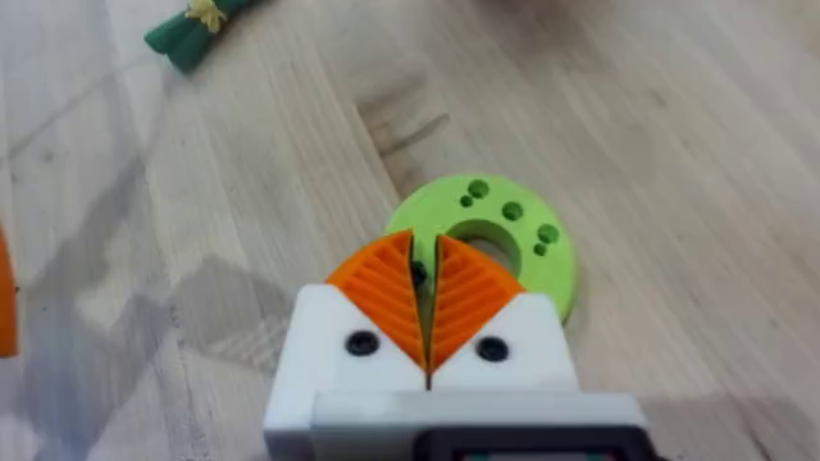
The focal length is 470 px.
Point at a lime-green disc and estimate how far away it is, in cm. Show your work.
Location: (468, 206)
Endpoints: (402, 202), (574, 263)
Size in the image = √((574 - 402)² + (263 - 202)²) = 182 px
Physical size ≈ 8.0 cm
Distance from the camera = focal length × physical size / size in the image = 470 × 8.0 / 182 = 20.7 cm
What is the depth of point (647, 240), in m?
0.228
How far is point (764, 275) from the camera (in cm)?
21.4
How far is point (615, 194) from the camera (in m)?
0.238
